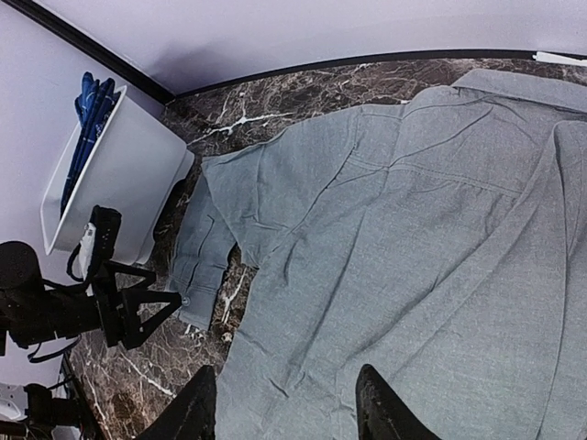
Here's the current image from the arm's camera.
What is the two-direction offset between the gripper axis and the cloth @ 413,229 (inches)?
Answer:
Right 4.2 inches and down 1.1 inches
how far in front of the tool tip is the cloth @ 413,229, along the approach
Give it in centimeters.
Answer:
Roughly 16.0 centimeters
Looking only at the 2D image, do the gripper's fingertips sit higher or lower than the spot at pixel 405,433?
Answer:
Higher
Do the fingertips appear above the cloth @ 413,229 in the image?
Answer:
No
